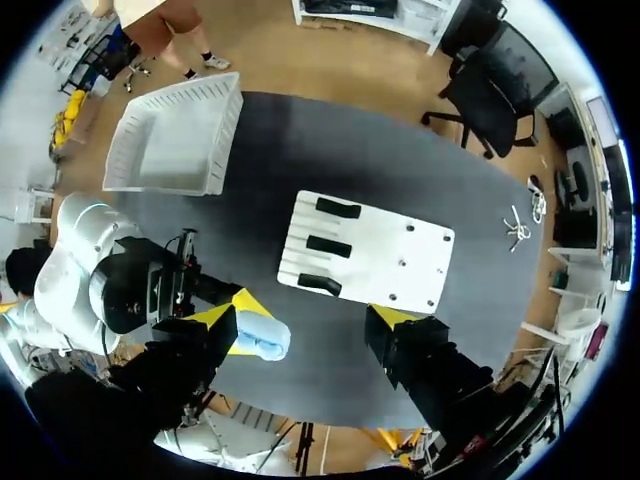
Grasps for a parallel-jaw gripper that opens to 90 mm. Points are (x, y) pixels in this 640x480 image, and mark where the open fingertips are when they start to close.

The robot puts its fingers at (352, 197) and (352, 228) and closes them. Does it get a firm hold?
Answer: Yes

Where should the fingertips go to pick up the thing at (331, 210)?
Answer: [[334, 222], [340, 197]]

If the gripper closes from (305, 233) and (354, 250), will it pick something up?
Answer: Yes

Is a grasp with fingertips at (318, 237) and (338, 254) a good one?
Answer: No

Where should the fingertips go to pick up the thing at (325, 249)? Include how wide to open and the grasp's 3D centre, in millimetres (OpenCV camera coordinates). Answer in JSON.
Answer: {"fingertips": [[325, 258], [331, 233]], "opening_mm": 41, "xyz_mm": [32, 20, 335]}

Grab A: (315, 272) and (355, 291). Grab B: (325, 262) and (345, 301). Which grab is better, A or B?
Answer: B

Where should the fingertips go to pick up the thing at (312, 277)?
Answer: [[316, 293], [323, 269]]

